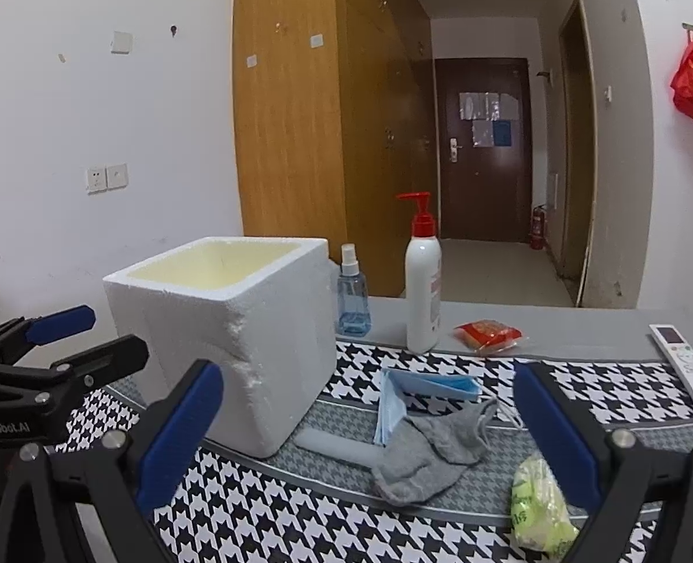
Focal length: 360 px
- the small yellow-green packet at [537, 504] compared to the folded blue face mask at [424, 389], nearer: The small yellow-green packet.
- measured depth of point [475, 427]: 0.266 meters.
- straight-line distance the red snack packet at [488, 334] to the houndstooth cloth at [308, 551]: 0.332 meters.
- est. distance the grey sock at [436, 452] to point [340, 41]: 1.562 meters.
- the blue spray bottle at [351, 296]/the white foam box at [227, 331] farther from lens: The blue spray bottle.
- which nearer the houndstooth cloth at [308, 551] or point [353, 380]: The houndstooth cloth at [308, 551].
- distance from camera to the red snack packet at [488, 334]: 0.423 meters.
